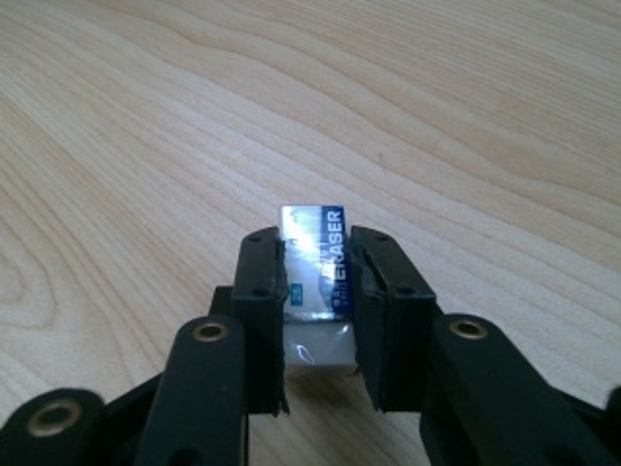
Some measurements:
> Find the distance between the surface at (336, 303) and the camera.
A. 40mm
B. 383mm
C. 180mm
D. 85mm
D. 85mm
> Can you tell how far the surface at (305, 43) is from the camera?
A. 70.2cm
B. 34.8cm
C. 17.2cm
C. 17.2cm
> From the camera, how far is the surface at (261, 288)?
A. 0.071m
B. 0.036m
A. 0.071m
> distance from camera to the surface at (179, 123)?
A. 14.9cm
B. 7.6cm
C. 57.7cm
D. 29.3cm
A. 14.9cm
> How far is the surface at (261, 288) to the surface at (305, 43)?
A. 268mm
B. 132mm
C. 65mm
B. 132mm
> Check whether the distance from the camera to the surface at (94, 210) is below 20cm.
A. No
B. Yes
B. Yes
